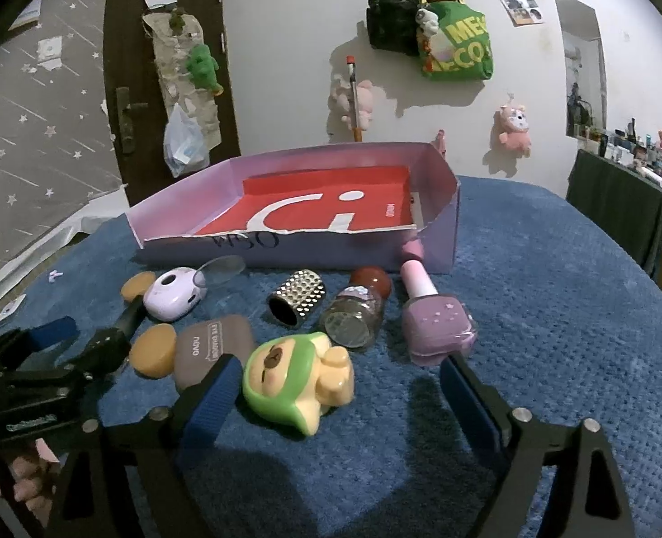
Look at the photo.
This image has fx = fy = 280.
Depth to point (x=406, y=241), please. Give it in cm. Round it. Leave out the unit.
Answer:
18
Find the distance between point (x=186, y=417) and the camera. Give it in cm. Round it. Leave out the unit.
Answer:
6
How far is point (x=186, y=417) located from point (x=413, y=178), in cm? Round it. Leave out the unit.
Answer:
37
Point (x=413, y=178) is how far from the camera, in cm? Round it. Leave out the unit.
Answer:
36
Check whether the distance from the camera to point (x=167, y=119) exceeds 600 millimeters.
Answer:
yes
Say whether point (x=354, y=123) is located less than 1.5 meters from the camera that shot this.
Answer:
yes
